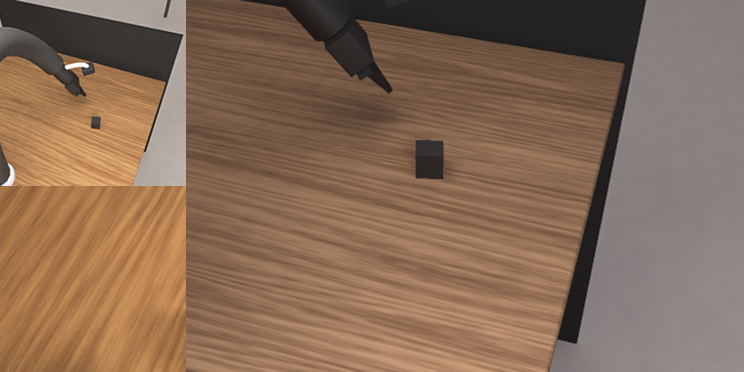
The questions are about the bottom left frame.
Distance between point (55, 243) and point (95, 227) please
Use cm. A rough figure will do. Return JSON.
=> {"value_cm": 3}
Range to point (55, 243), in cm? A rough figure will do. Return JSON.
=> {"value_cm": 19}
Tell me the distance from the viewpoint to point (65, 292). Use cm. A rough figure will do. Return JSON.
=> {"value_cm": 17}
